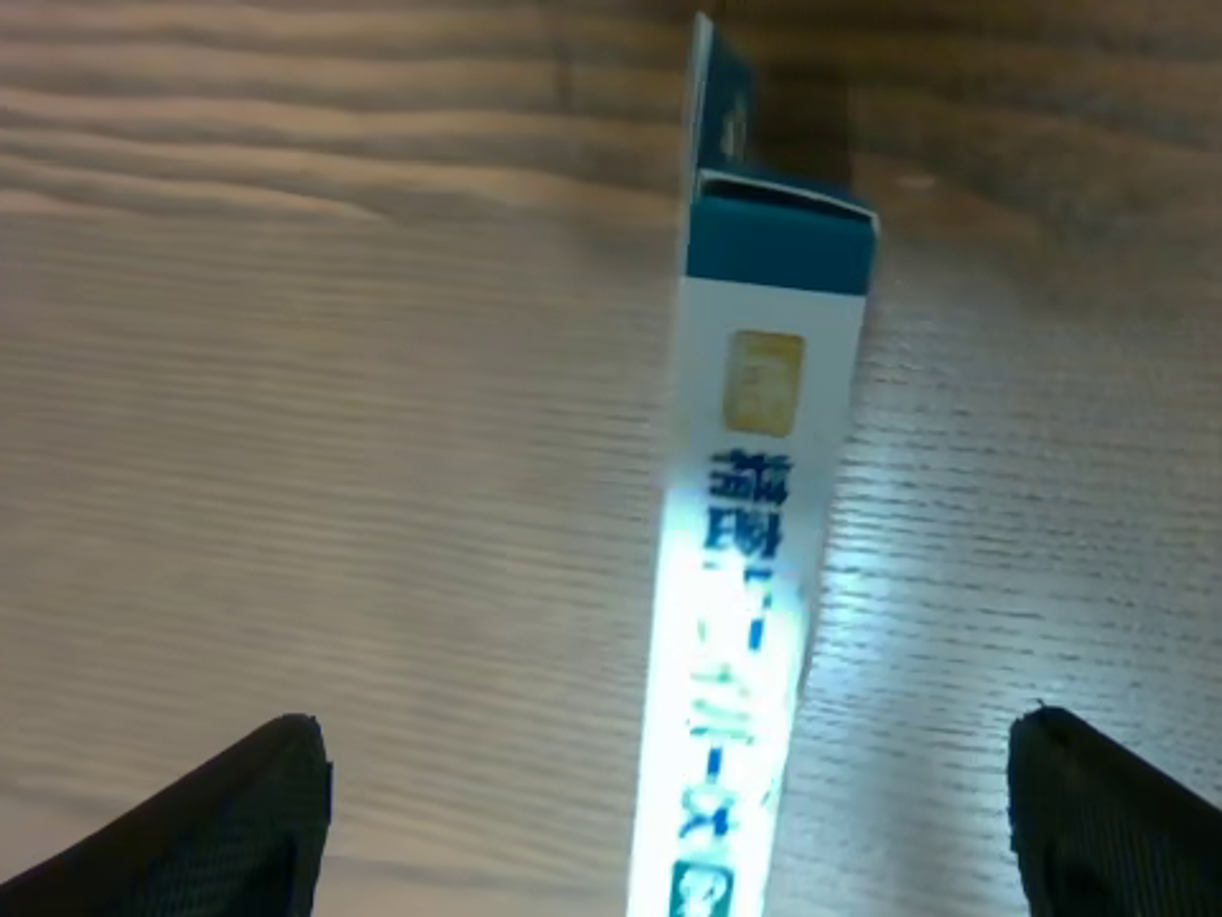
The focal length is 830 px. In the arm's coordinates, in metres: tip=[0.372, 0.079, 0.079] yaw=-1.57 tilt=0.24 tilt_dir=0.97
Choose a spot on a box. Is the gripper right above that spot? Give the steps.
Box: pixel (777, 233)
Spot straight below the gripper: (710, 683)
Error right in the picture ≈ 0.006 m
Error up in the picture ≈ 0.057 m
Picture right, in the arm's axes = (cos(yaw), sin(yaw)) = (cos(-1.57), sin(-1.57)) = (0.001, -1.000)
Picture up, in the arm's axes = (-sin(yaw), cos(yaw)) = (1.000, 0.001)
Move = error right * picture right + error up * picture up = 0.006 * (0.001, -1.000) + 0.057 * (1.000, 0.001) = (0.057, -0.006) m
New position = tip + move = (0.372, 0.079) + (0.057, -0.006) = (0.429, 0.073) m
Length of the move = sqrt(0.057^2 + (-0.006)^2) = 0.057 m
Lined up (within 0.02 m)? 0.057 >= 0.02, so no
